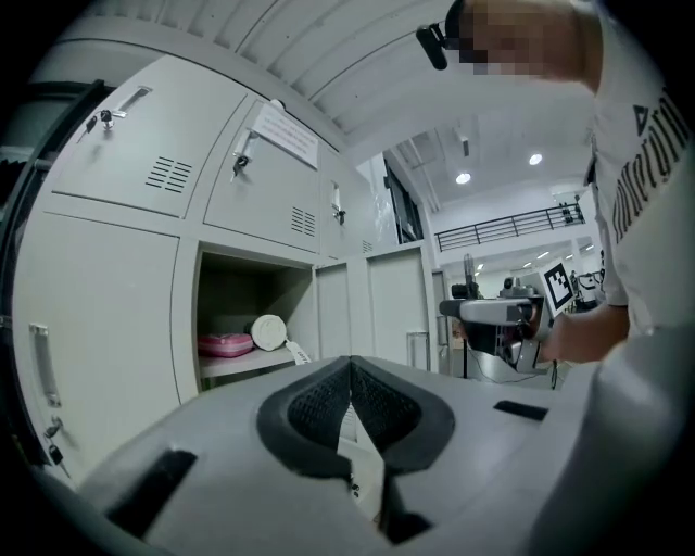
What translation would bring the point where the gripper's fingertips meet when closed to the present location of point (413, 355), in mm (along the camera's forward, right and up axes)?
(169, 113, -93)

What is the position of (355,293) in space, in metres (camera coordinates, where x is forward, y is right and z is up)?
(0.344, 0.015, -0.035)

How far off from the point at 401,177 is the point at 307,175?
4665mm

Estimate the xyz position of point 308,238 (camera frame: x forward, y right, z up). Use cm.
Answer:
(38.9, -9.7, 9.6)

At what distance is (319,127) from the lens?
1.106 metres

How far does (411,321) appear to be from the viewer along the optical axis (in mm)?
289

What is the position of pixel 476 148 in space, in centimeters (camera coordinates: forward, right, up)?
(303.5, 341.8, 347.2)

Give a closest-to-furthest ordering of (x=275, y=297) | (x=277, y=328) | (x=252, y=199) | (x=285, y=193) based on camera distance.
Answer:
(x=252, y=199)
(x=285, y=193)
(x=277, y=328)
(x=275, y=297)

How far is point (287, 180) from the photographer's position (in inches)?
14.00

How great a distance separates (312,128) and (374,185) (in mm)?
1042

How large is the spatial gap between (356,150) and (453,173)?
462.5 centimetres

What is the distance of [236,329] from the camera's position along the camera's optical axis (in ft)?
1.771

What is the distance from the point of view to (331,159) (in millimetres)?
516

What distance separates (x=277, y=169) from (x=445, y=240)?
633.4 cm

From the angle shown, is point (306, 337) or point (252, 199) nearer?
point (252, 199)

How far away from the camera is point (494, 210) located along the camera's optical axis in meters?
4.277

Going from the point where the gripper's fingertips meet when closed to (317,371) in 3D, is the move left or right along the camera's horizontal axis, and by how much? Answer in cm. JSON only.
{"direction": "left", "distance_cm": 2.6}

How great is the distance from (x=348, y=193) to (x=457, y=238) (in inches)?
238.90

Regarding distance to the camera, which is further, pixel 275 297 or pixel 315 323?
pixel 275 297

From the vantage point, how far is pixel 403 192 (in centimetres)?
442.2

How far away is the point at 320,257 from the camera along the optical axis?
0.410 meters

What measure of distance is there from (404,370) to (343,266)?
29.5 cm

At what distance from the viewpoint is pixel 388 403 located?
66mm

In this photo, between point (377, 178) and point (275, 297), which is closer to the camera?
point (275, 297)

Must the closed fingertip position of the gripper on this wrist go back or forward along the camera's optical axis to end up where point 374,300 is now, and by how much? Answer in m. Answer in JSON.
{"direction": "forward", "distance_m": 0.219}

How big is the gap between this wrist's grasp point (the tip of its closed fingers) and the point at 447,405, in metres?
0.071

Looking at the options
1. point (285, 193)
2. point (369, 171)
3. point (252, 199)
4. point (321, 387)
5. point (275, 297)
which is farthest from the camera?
point (369, 171)
